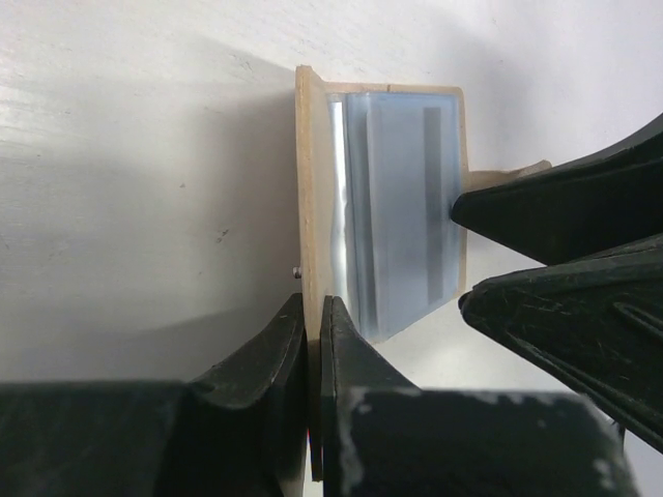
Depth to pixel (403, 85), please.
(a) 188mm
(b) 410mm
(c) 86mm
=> (a)
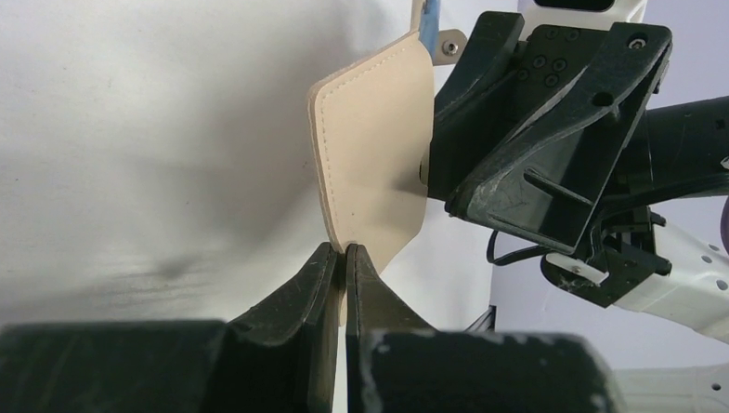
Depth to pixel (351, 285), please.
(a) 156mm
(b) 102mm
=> (b)
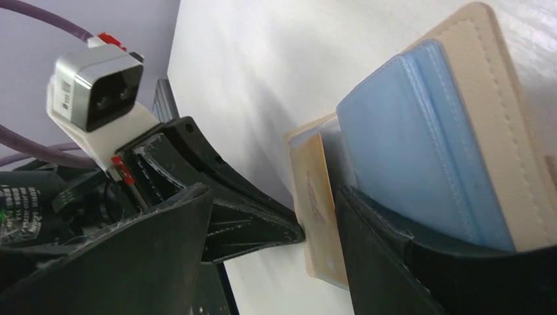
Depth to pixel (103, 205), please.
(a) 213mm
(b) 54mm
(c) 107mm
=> (a)
